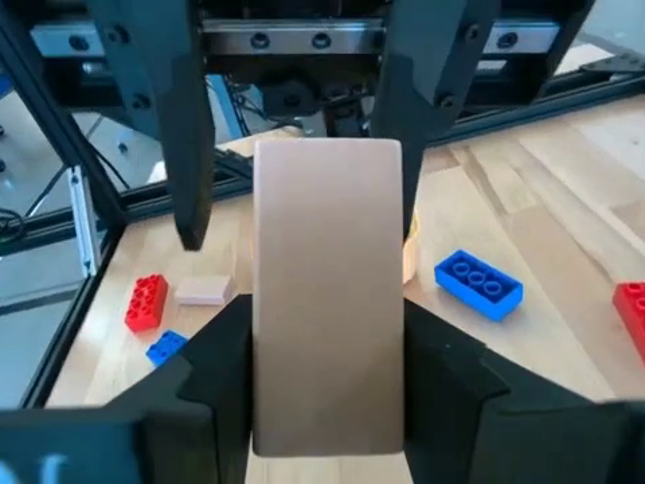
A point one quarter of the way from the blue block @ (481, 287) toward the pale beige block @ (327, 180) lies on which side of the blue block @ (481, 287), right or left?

left

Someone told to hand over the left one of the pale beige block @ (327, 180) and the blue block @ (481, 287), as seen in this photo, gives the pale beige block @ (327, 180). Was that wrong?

no

